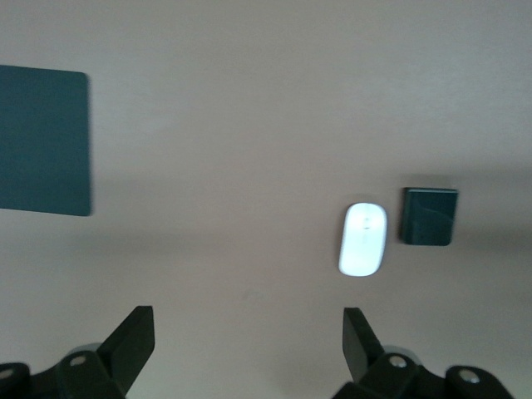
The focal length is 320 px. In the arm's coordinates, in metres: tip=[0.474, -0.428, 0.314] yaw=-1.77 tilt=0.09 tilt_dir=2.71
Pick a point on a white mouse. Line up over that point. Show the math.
White mouse: at (364, 229)
Where the gripper would land: (266, 206)
Error right in the image ≈ 0.140 m
Error up in the image ≈ -0.031 m
Image right, in the arm's axes = (cos(yaw), sin(yaw)) = (cos(-1.77), sin(-1.77)) = (-0.198, -0.980)
Image up, in the arm's axes = (-sin(yaw), cos(yaw)) = (0.980, -0.198)
Move = error right × image right + error up × image up = 0.140 × (-0.198, -0.980) + (-0.031) × (0.980, -0.198) = (-0.058, -0.131) m
Target = tip + move = (0.474, -0.428) + (-0.058, -0.131) = (0.416, -0.559) m
Length of the move = √((-0.058)² + (-0.131)²) = 0.143 m
Already lined up (within 0.02 m)? 0.143 ≥ 0.02, so no
